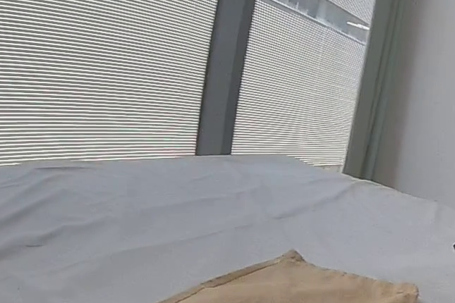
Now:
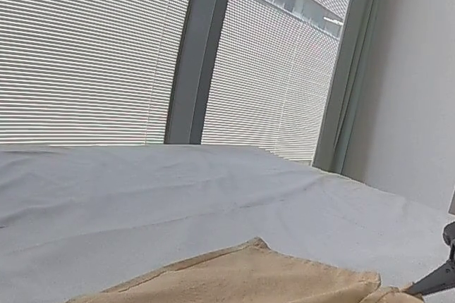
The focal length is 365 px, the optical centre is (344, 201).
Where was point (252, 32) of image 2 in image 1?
[278, 39]
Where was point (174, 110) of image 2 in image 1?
[205, 120]
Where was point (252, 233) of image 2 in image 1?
[287, 245]
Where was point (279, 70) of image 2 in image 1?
[307, 77]
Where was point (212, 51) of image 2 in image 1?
[240, 61]
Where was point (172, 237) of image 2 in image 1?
[208, 251]
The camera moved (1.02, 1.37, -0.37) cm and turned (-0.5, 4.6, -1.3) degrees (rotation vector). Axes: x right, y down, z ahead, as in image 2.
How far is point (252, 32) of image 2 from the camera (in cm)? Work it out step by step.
In image 1: (278, 39)
Lens distortion: too large to triangulate
Depth ≈ 162.6 cm
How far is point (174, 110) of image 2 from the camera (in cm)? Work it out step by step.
In image 1: (205, 120)
Lens distortion: too large to triangulate
Depth ≈ 144.6 cm
